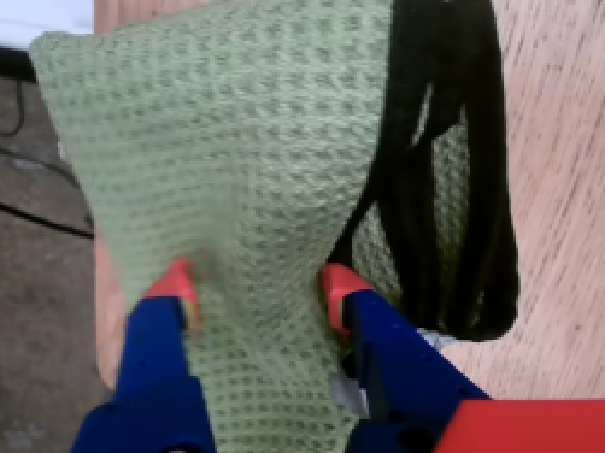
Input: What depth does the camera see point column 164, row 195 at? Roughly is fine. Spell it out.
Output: twenty-one centimetres
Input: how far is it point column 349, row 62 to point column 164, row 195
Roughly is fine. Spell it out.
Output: seven centimetres
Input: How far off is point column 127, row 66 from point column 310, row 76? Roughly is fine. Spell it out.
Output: five centimetres
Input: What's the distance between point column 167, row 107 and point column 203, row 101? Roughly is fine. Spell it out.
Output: one centimetre
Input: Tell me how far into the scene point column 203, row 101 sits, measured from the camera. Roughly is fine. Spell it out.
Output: twenty centimetres
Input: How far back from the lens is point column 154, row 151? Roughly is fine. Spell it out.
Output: twenty centimetres
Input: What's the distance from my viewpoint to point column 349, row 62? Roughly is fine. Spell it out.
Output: nineteen centimetres
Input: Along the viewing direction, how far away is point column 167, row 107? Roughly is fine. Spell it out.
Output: twenty centimetres
